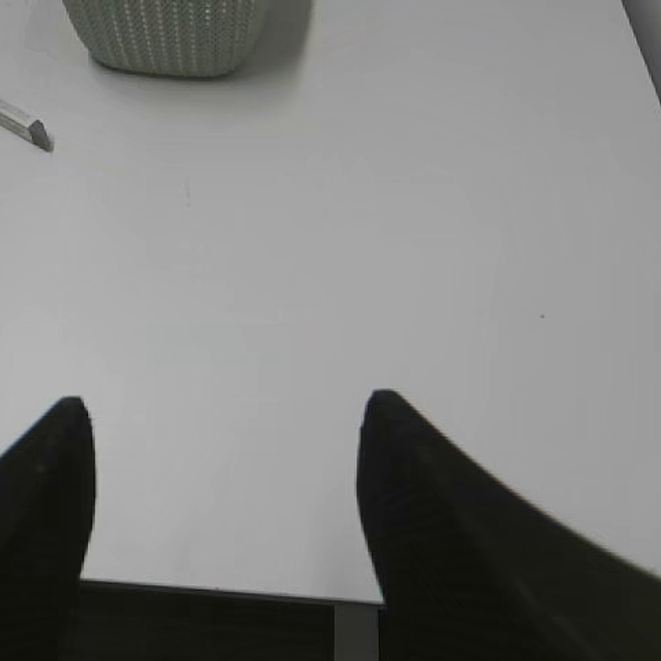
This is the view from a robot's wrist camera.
If the image were rotated by two quarter turns, would the eraser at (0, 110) sit on the left or right?
[A] left
[B] right
Answer:
B
If a tool sits on the left side of the eraser in the camera's view and pushes it sideways, will the eraser move away from the gripper?
[A] no
[B] yes
Answer:
A
